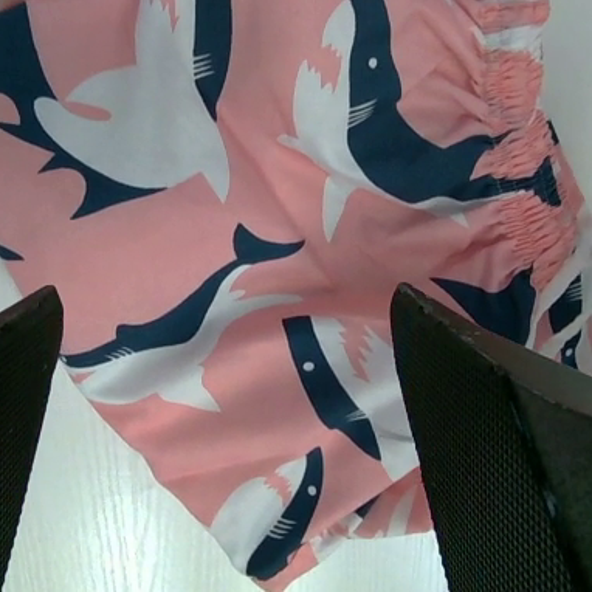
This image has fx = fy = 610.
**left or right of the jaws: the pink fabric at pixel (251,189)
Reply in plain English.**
Right, as far as I can tell.

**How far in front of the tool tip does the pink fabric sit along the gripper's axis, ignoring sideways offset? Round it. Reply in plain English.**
9cm.

